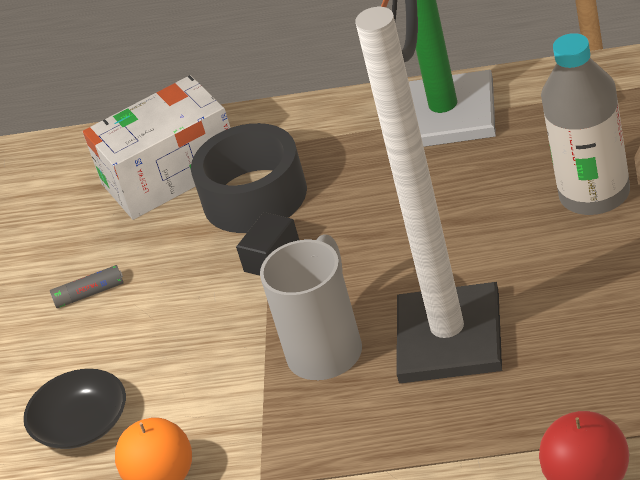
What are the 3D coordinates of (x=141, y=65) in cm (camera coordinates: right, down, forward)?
(-29.9, -29.2, 345.9)

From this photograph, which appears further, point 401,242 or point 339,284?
point 401,242

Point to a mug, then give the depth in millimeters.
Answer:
(312, 308), 1679 millimeters

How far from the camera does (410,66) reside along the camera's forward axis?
130.00 inches

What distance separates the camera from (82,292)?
6.117 feet

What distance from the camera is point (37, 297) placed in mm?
1891

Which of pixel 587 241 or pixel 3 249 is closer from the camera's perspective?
pixel 587 241

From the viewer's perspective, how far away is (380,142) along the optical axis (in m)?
1.950

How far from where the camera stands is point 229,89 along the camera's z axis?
11.016 ft

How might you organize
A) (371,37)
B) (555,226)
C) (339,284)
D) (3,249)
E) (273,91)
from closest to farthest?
(371,37)
(339,284)
(555,226)
(3,249)
(273,91)

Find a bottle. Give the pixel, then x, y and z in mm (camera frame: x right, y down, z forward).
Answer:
[584, 130], at (224, -93, 1750)

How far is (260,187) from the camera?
6.106 ft

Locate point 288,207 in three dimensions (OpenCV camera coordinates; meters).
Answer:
(-0.029, -0.030, 1.891)

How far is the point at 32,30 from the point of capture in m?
3.605

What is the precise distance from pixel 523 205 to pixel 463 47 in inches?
58.84

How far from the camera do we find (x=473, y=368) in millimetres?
1693

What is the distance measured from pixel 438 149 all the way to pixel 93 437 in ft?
1.449

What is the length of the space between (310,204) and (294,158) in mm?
49

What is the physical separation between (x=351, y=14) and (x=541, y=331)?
1783 millimetres
